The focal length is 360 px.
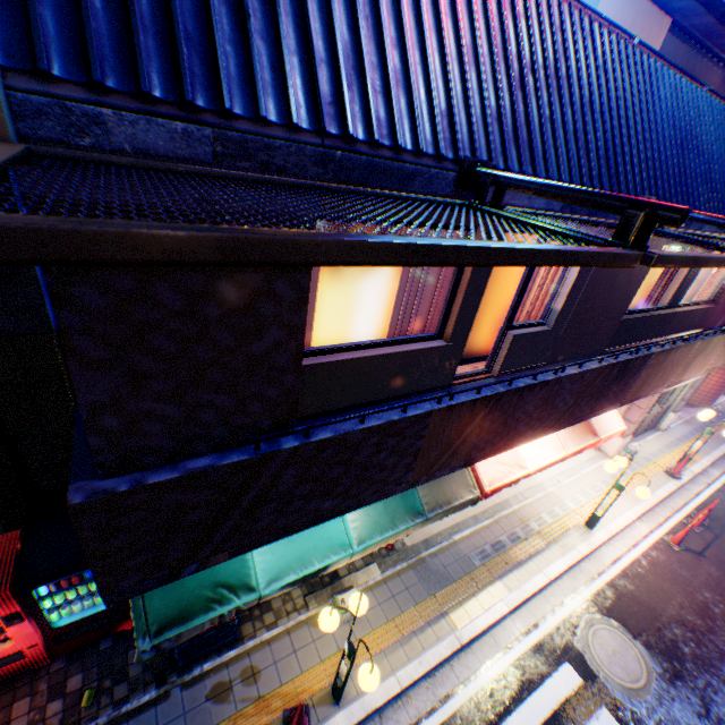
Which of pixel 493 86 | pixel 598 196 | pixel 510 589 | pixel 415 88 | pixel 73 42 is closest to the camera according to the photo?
pixel 73 42

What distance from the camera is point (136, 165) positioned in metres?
1.47

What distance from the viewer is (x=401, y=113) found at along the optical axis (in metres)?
2.20

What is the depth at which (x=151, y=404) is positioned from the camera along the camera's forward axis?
220 cm

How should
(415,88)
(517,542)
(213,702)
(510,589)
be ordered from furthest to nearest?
(517,542), (510,589), (213,702), (415,88)

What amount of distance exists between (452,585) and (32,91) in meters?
9.02

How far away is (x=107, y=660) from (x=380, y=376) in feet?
20.4

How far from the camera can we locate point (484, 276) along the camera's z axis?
195 inches

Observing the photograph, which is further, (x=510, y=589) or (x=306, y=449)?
(x=510, y=589)

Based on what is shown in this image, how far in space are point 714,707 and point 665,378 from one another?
609cm

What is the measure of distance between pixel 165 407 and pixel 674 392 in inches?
675

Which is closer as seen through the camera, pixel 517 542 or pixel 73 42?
pixel 73 42

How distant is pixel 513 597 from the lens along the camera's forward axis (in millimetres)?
7609

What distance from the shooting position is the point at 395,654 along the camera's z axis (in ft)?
21.0

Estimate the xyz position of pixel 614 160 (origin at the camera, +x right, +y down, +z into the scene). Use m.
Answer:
(2.43, -1.95, 3.49)

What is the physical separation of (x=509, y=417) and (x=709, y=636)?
8376 millimetres

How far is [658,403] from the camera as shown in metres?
14.2

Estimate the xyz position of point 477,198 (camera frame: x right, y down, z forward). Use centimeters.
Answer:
(76, -108, 239)

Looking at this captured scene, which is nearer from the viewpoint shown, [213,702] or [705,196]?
[705,196]

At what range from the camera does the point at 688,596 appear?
28.0 ft

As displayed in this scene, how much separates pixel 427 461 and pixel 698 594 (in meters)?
9.67

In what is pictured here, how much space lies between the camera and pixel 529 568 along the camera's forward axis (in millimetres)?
8250

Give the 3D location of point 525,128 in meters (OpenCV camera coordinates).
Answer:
(1.26, -1.81, 2.81)
